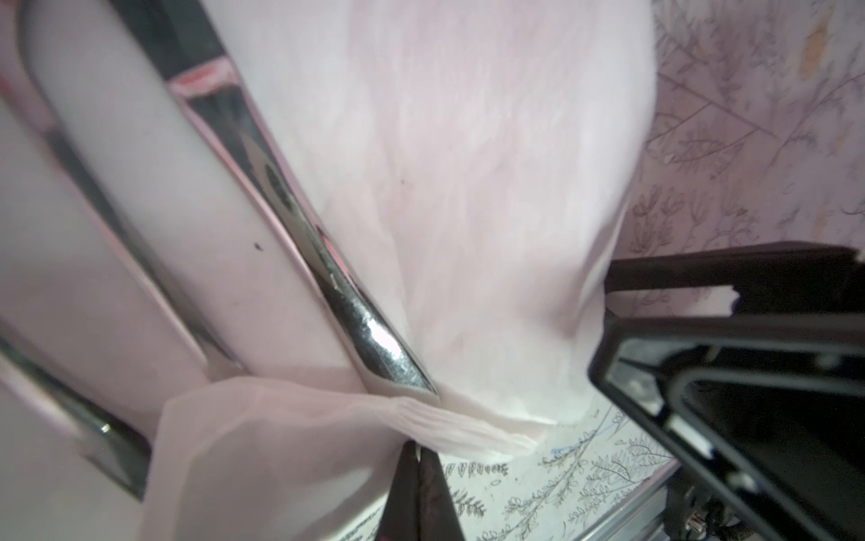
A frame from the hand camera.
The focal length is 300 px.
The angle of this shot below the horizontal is 60 deg.
